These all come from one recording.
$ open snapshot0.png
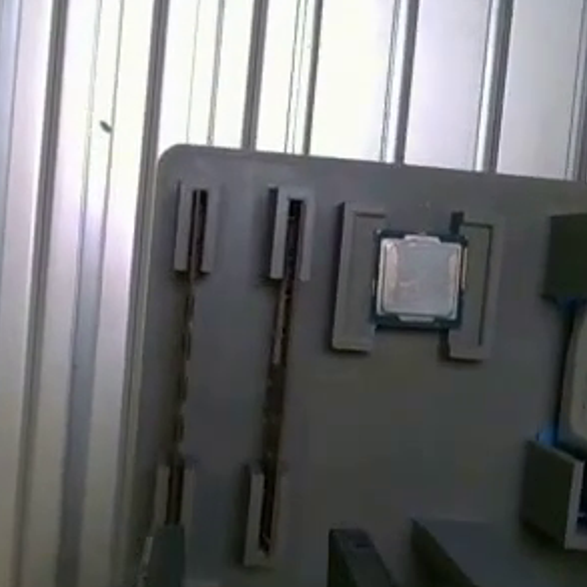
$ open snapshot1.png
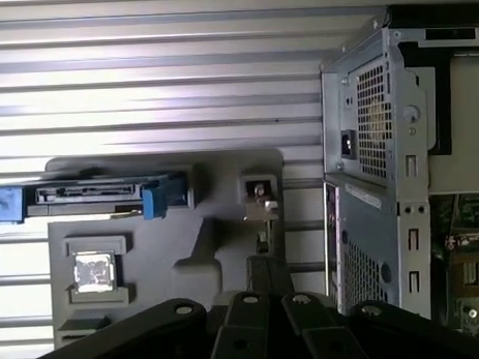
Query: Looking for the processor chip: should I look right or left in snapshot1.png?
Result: left
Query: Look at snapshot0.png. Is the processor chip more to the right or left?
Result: right
